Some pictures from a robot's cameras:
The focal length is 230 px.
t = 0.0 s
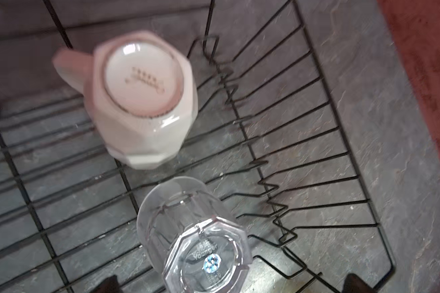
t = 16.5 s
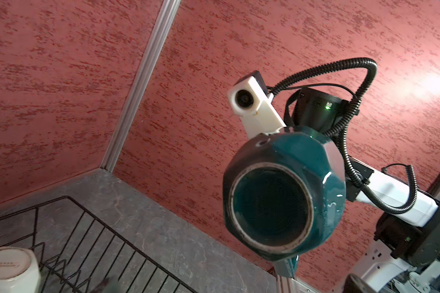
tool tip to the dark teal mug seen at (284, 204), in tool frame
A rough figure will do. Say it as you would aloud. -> three centimetres right, one centimetre up, four centimetres forward
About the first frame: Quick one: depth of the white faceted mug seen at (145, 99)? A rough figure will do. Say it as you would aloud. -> fourteen centimetres
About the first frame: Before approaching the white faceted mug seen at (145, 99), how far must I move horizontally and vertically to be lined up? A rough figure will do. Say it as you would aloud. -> five centimetres left, six centimetres up
